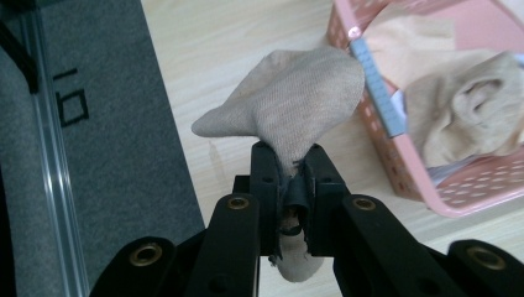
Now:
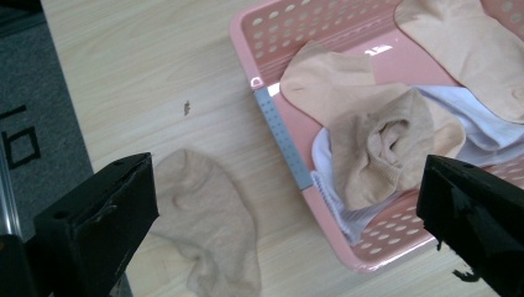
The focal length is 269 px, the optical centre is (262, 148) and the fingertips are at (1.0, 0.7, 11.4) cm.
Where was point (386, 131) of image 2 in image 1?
[474, 91]
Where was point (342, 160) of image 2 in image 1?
[419, 121]
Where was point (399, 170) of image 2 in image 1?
[485, 130]
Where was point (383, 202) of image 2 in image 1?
[456, 165]
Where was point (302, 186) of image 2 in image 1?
[394, 132]
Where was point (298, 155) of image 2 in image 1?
[391, 103]
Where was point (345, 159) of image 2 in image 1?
[422, 120]
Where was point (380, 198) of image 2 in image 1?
[460, 157]
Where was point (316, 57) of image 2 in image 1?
[397, 19]
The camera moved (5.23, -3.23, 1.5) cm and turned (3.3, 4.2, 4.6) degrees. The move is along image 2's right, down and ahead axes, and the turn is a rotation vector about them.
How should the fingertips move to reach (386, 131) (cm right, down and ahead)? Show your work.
Match in image 1: (474, 91)
Lens distortion: small
Without the rotation = (474, 91) rotated by (-3.3, -4.2, -4.6) degrees = (437, 95)
Shift in x = 437 − 386 = 51 px
Pixels from centre = 437 − 262 = 175 px
Depth = (focal length × move right − pixels from centre × move ahead) / shift = (269 × 5.23 − 175 × 1.5) / 51 = (1406.87 − 262.5) / 51 = 1144.37 / 51 = 22.4 cm
Right of the camera = (x − centre x) × depth / focal length = (386 − 262) × 22.4 / 269 = 10.3 cm
Down from the camera = (y − centre y) × depth / focal length = (131 − 148) × 22.4 / 269 = -1.4 cm
From the fingertips = (right, down, depth) − fingertips = (10.3, -1.4, 22.4) − (1.0, 0.7, 11.4) = (9.3, -2.1, 11.0) cm
Is that point where the fingertips would close? no
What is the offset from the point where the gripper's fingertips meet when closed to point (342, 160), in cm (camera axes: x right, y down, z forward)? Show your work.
Match in image 1: (419, 121)
Lens distortion: small
Without the rotation = (419, 121) rotated by (-3.3, -4.2, -4.6) degrees = (391, 126)
Shift in x = 391 − 342 = 49 px
Pixels from centre = 391 − 262 = 129 px
Depth = (focal length × move right − pixels from centre × move ahead) / shift = (269 × 5.23 − 129 × 1.5) / 49 = (1406.87 − 193.5) / 49 = 1213.37 / 49 = 24.8 cm
Right of the camera = (x − centre x) × depth / focal length = (342 − 262) × 24.8 / 269 = 7.4 cm
Down from the camera = (y − centre y) × depth / focal length = (160 − 148) × 24.8 / 269 = 1.1 cm
From the fingertips = (right, down, depth) − fingertips = (7.4, 1.1, 24.8) − (1.0, 0.7, 11.4) = (6.4, 0.4, 13.4) cm
Is that point where the fingertips would close? no
